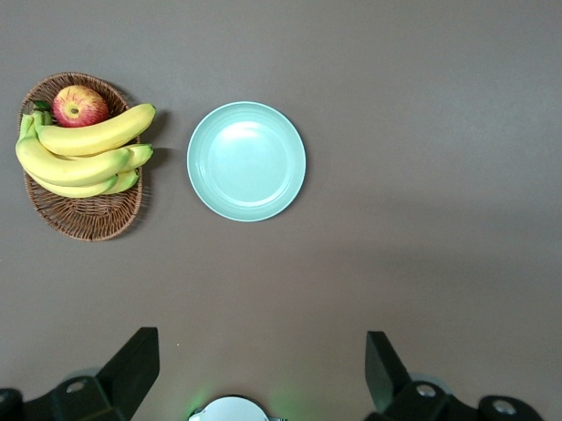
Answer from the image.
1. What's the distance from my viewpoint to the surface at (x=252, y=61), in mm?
I'd estimate 581 mm.
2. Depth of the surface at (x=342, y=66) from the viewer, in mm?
I'd say 575 mm.
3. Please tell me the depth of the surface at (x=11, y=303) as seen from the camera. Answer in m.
Approximately 0.69 m.
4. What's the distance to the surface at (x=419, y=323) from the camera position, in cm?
Approximately 66 cm.
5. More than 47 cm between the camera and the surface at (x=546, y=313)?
Yes.
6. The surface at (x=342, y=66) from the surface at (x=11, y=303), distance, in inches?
30 in or so.
